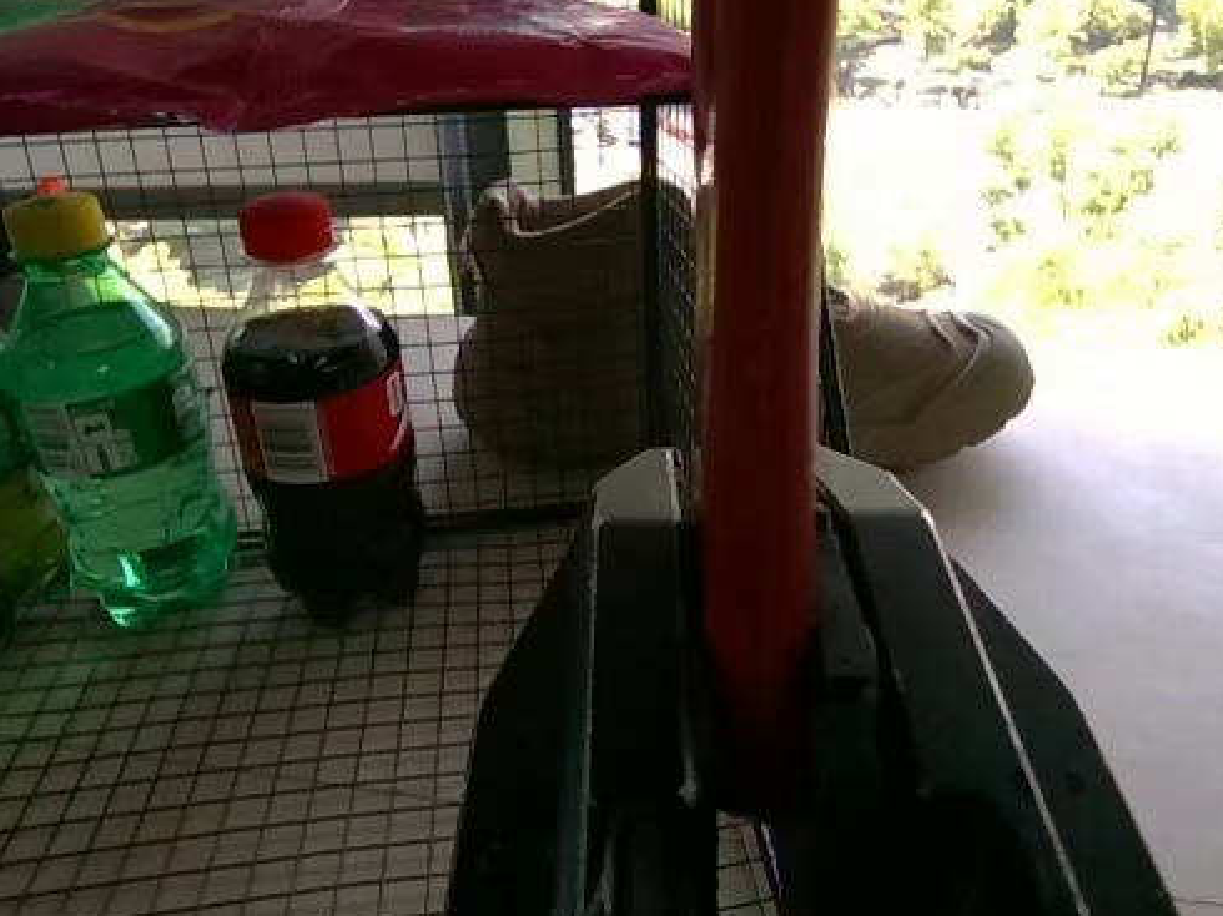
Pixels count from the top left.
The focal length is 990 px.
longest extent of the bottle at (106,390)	5.9 in.
